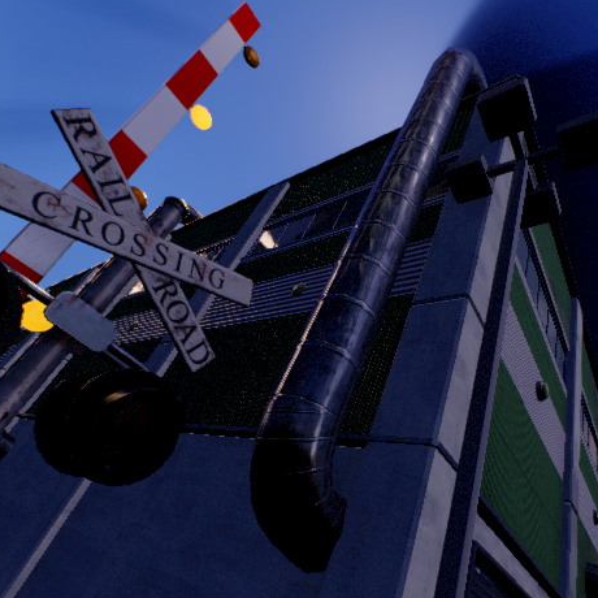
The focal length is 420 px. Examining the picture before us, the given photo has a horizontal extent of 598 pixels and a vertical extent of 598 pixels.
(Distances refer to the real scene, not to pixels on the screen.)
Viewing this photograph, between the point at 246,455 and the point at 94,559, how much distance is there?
345cm

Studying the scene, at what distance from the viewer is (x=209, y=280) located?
3.59 metres

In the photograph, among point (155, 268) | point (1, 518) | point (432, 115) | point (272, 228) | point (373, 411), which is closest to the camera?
point (155, 268)

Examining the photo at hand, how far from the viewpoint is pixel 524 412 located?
8323 mm

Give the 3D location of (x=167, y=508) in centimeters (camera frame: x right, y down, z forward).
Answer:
(-228, 367, 718)

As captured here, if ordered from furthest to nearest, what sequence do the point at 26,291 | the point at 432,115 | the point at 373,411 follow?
the point at 432,115 > the point at 373,411 > the point at 26,291

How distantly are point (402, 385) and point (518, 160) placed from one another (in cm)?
421

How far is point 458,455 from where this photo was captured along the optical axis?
514 cm

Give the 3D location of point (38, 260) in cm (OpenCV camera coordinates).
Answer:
(-163, -23, 285)

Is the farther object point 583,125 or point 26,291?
point 583,125

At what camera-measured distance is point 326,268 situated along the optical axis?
32.2 feet

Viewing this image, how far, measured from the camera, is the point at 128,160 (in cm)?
341

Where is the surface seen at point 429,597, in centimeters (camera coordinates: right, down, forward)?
(143, 327, 414)

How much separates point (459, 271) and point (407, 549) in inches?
169

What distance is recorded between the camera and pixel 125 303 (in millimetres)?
17978

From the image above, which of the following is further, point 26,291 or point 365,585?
point 365,585

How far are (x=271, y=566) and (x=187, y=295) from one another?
33.5 feet

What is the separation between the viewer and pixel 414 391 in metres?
5.44

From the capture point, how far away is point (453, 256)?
6986 mm

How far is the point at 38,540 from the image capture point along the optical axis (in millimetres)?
8592

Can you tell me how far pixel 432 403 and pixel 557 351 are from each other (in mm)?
9376

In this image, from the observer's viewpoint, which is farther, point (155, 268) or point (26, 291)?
point (155, 268)

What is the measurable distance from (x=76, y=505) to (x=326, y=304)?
756 cm
